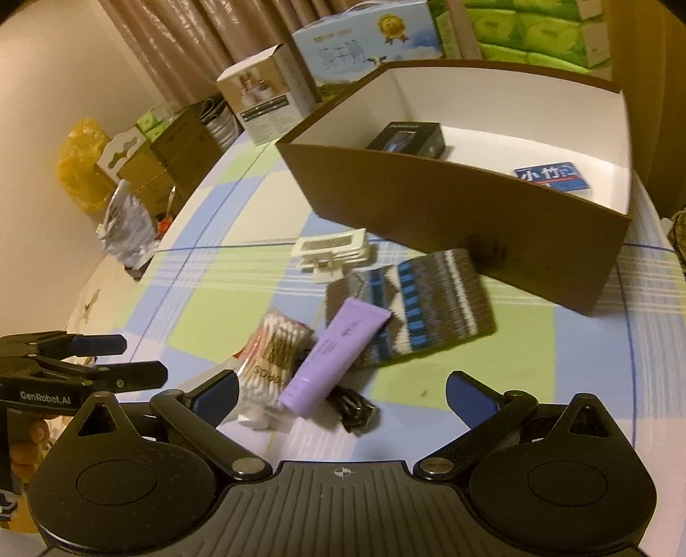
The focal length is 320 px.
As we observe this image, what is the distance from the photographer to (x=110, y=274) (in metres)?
1.27

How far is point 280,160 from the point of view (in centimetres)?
55.3

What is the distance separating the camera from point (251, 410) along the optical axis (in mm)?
254

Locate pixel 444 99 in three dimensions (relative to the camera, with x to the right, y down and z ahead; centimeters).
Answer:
(14.9, -28.7, 38.7)

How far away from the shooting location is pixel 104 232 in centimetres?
97.3

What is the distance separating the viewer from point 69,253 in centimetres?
123.9

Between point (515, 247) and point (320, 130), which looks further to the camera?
point (320, 130)

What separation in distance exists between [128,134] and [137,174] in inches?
16.94

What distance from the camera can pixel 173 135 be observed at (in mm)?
1086

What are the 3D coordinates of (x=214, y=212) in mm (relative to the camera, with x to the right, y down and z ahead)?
(-234, -154, 539)

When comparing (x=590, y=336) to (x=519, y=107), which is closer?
(x=590, y=336)

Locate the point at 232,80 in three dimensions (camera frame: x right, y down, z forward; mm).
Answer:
(-217, -426, 500)

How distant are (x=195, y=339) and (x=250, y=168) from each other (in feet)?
1.23

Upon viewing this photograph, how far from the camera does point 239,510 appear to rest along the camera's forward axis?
4.3cm

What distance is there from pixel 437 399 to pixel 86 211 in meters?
1.79

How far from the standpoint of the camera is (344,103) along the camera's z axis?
36.6 cm

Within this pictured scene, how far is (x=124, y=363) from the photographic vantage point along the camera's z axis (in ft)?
0.55

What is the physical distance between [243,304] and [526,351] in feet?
1.01

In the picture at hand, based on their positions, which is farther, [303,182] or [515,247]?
[303,182]

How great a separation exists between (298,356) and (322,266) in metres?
0.11

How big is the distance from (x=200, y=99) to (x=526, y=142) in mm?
1872

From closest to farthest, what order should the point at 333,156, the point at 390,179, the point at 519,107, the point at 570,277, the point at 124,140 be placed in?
the point at 570,277 < the point at 390,179 < the point at 333,156 < the point at 519,107 < the point at 124,140

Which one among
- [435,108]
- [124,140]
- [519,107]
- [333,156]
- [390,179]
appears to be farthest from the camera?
[124,140]
